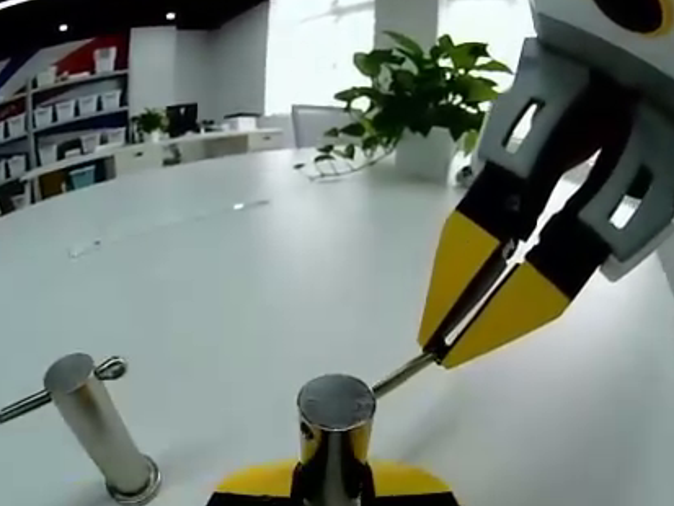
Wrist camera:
Checking: how far is pixel (539,268) from my camera right now in cm? 9.6
depth of pixel (165,87)
Report lengths in cm. 429.0
Which is nearer to the camera, would you say: pixel (426,142) or pixel (111,93)? pixel (426,142)
Can you tell how far pixel (121,111) is from the camera in cm? 388.2
